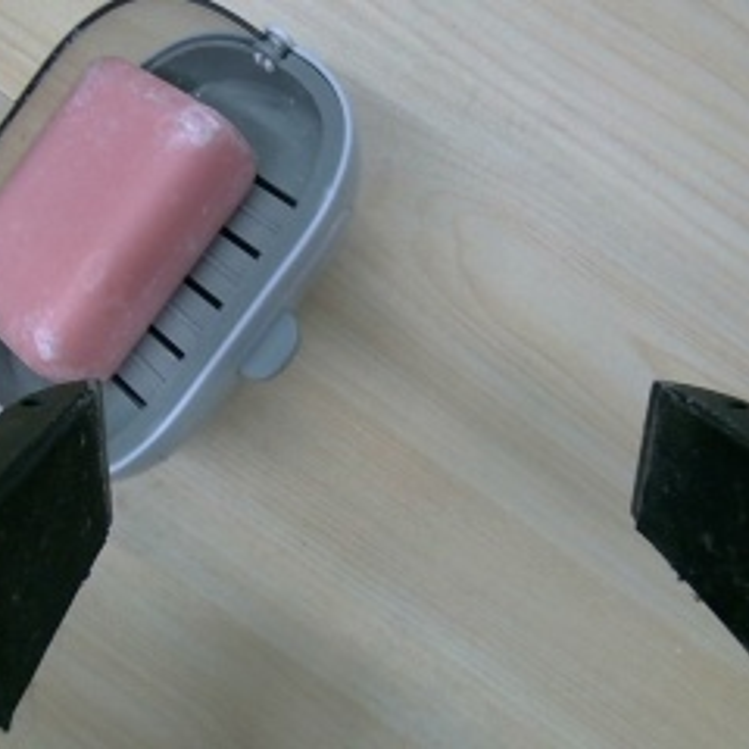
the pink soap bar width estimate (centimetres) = 4.8
